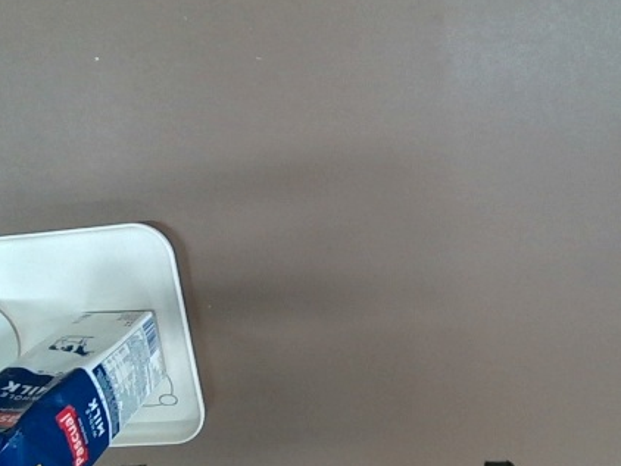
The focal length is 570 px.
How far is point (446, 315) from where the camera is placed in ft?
1.613

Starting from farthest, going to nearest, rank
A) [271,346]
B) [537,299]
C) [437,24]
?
[271,346] → [537,299] → [437,24]

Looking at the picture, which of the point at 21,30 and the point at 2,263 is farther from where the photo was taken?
the point at 2,263

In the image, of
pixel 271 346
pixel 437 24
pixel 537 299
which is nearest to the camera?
pixel 437 24

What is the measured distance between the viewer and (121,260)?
528mm

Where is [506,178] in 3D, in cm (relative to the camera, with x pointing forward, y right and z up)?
(46.0, 16.1, 4.5)

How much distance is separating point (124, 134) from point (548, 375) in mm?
428

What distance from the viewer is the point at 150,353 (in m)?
0.514

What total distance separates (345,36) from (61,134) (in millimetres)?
261

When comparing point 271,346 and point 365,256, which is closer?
point 365,256

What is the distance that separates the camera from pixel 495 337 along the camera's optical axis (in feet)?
1.603

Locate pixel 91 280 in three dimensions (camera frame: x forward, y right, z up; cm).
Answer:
(53.7, -20.0, -4.4)

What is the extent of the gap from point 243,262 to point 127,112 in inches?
6.33

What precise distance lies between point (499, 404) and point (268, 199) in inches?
10.98

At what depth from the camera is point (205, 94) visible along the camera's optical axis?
1.600 feet

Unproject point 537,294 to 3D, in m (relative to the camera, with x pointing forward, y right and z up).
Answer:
(0.474, 0.196, -0.053)

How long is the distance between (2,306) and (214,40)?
1.065 ft

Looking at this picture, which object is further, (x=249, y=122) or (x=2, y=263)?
(x=2, y=263)

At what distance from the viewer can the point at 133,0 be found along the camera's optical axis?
48.2 centimetres

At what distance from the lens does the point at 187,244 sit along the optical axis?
519 mm

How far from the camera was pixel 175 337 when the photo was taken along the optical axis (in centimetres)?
53.6

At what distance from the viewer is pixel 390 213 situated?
1.580 ft

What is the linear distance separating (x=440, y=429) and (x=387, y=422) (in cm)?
5.0
